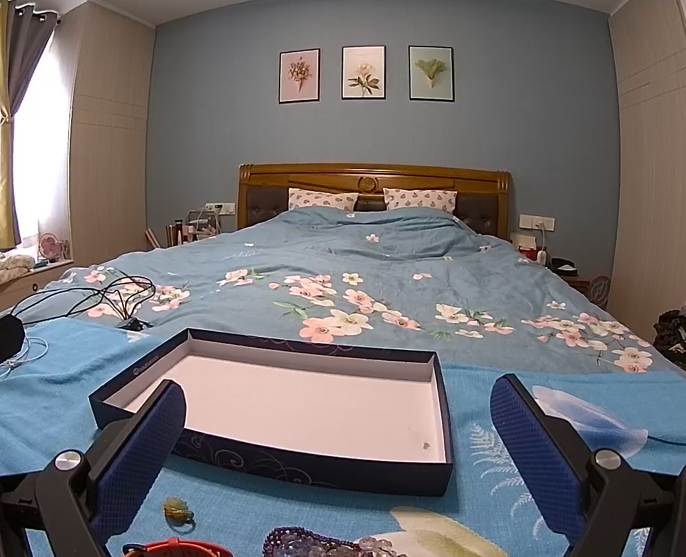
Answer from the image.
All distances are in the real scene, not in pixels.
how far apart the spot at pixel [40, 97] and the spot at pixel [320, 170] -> 2.15 m
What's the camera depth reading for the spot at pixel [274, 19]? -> 2.26 m
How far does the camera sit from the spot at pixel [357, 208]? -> 2.29 m
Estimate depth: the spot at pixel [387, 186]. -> 2.30 m
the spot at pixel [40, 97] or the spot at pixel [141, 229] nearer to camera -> the spot at pixel [40, 97]
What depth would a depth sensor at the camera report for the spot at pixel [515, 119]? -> 2.11 m
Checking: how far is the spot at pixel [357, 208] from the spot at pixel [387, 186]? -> 0.24 m
